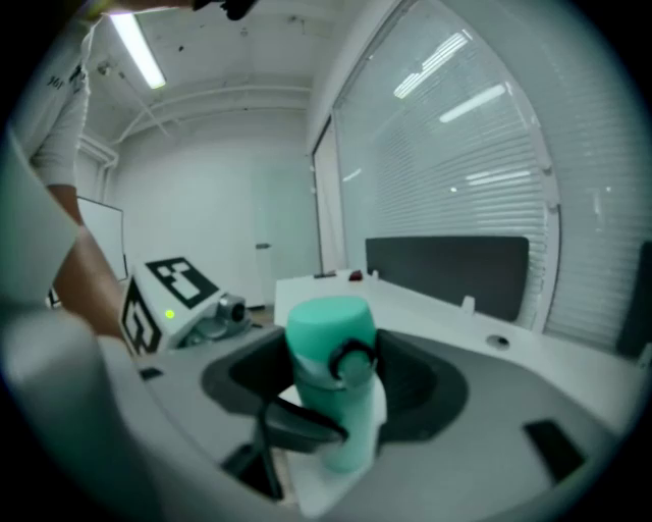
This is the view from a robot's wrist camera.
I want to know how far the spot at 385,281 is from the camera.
It's roughly 0.844 m from the lens.

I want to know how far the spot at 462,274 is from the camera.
It's roughly 0.424 m from the lens.

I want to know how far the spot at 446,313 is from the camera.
It's roughly 0.431 m from the lens.

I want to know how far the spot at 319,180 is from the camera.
It's roughly 2.351 m from the lens.

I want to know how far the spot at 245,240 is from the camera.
It's roughly 2.227 m from the lens.

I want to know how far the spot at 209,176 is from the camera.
It's roughly 1.929 m from the lens.

